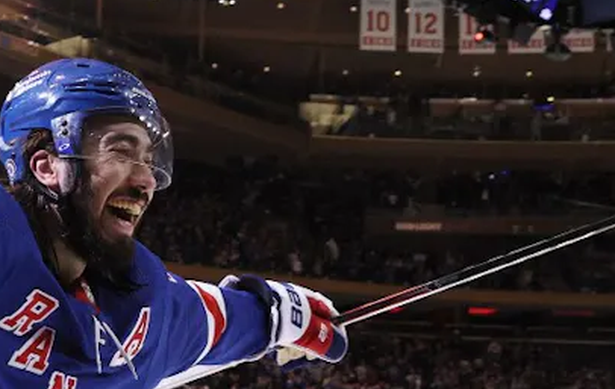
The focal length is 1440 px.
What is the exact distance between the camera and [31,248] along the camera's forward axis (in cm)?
208

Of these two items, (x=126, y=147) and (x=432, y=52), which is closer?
(x=126, y=147)

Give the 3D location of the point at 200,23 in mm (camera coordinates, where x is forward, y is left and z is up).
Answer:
(32209, 2377, 3796)

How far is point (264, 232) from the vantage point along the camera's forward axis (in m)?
32.4

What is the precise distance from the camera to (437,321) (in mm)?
36145

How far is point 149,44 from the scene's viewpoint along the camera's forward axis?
30.7 meters

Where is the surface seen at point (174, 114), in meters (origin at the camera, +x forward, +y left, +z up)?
(30.21, 2.78, 1.68)

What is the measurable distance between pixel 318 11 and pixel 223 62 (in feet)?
9.34

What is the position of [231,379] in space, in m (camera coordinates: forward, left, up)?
(27.76, 1.48, -3.58)

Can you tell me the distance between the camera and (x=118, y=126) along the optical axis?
2.35 metres

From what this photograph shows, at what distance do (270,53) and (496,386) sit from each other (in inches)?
382

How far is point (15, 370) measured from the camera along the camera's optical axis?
207 cm

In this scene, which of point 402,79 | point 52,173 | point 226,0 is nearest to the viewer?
point 52,173

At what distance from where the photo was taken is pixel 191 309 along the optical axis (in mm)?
2818

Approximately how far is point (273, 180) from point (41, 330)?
31914mm

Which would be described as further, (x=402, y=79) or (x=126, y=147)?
(x=402, y=79)

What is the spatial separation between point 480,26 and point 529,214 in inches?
766

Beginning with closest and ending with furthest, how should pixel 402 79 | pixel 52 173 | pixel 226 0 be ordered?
pixel 52 173 < pixel 226 0 < pixel 402 79

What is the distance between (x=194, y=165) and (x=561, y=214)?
8.75 m

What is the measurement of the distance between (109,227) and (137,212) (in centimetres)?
7

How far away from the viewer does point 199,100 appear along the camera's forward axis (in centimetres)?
3024

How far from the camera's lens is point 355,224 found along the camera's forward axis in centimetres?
3490

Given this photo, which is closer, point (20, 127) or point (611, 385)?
point (20, 127)
